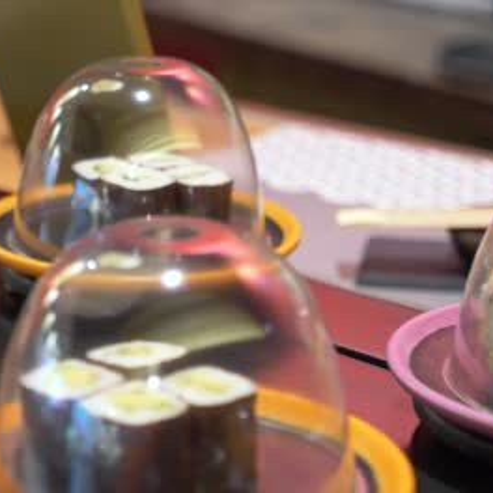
1. Is the sushi roll at (137, 357) set back farther from the camera than the point at (226, 127)?
No.
2. Judging by depth only, is the yellow plate at (28, 266) nearer to the viewer than the point at (88, 338)?
No.
3. Tell me how far into the scene the transparent dome lid at (135, 154) sits, measured from the camera. [inches]
37.9 in.
4. Let me know the depth of the point at (133, 142). [inches]
38.0 in.
5. What's the straight distance from the sushi roll at (137, 357) over to the transparent dome lid at (135, 154) (inches)?
8.5 in.
